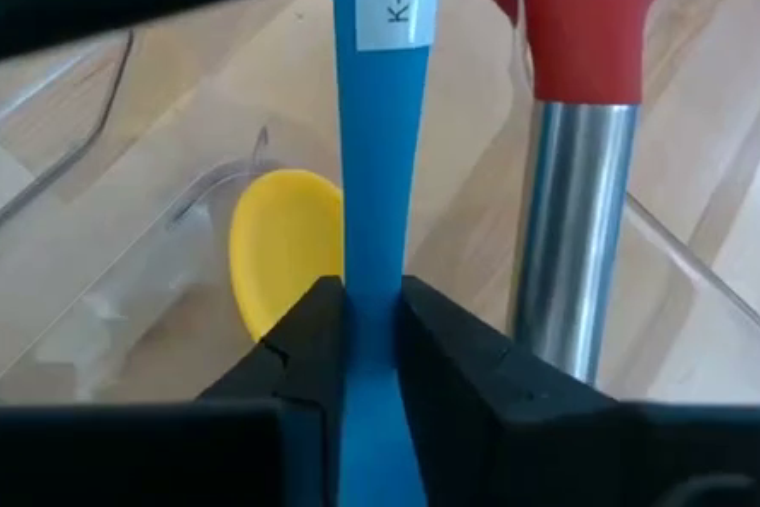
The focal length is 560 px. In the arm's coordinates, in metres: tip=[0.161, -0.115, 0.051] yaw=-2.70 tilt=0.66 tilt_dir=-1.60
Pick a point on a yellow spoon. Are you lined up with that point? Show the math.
Yellow spoon: pixel (282, 243)
Going straight down, the gripper lands at: (287, 313)
Offset right in the image ≈ -0.007 m
Offset up in the image ≈ 0.019 m
Image right, in the arm's axes = (cos(yaw), sin(yaw)) = (cos(-2.70), sin(-2.70)) = (-0.904, -0.427)
Image up, in the arm's axes = (-sin(yaw), cos(yaw)) = (0.427, -0.904)
Move = offset right * image right + offset up * image up = -0.007 * (-0.904, -0.427) + 0.019 * (0.427, -0.904) = (0.014, -0.014) m
Target = tip + move = (0.161, -0.115) + (0.014, -0.014) = (0.175, -0.129) m
Distance to move = sqrt(0.014^2 + (-0.014)^2) = 0.01980 m
Lined up (within 0.02 m)? 0.01980 < 0.02, so yes
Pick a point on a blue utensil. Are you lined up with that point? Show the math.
Blue utensil: pixel (380, 149)
Going straight down, the gripper lands at: (287, 313)
Offset right in the image ≈ -0.007 m, after correcting for the viewing angle (in raw pixels, the point is right of the landing spot)
Offset up in the image ≈ 0.024 m
Image right, in the arm's axes = (cos(yaw), sin(yaw)) = (cos(-2.70), sin(-2.70)) = (-0.904, -0.427)
Image up, in the arm's axes = (-sin(yaw), cos(yaw)) = (0.427, -0.904)
Move = offset right * image right + offset up * image up = -0.007 * (-0.904, -0.427) + 0.024 * (0.427, -0.904) = (0.017, -0.019) m
Target = tip + move = (0.161, -0.115) + (0.017, -0.019) = (0.178, -0.134) m
Distance to move = sqrt(0.017^2 + (-0.019)^2) = 0.025 m
Lined up (within 0.02 m)? 0.025 >= 0.02, so no
